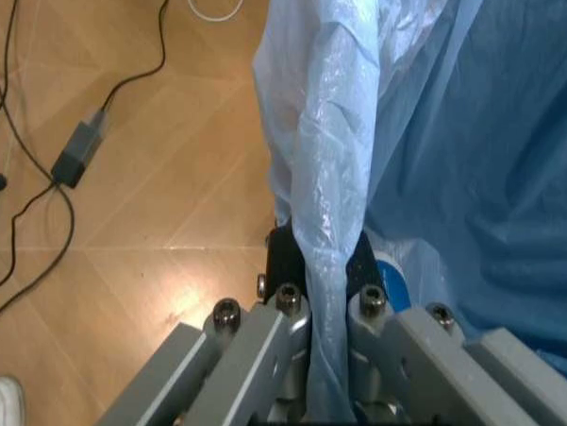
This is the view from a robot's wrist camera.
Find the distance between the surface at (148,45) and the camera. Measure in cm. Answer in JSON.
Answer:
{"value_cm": 93}
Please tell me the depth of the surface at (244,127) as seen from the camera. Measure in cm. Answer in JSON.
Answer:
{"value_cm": 91}
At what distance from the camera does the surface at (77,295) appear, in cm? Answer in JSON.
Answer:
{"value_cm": 73}
